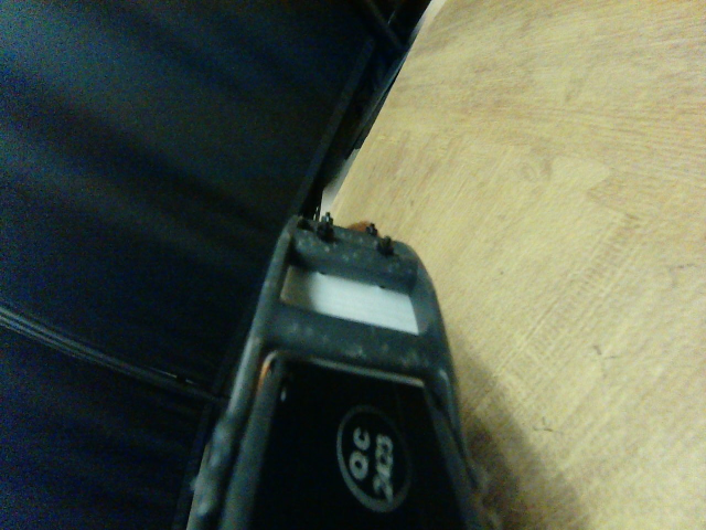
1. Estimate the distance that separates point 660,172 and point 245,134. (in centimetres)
~59.0 centimetres
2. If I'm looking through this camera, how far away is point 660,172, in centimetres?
~14.9 centimetres
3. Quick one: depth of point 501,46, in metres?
~0.335 metres
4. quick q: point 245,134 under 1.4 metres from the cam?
yes
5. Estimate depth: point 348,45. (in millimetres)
~639 millimetres
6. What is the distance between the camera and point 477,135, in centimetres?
~30.2 centimetres
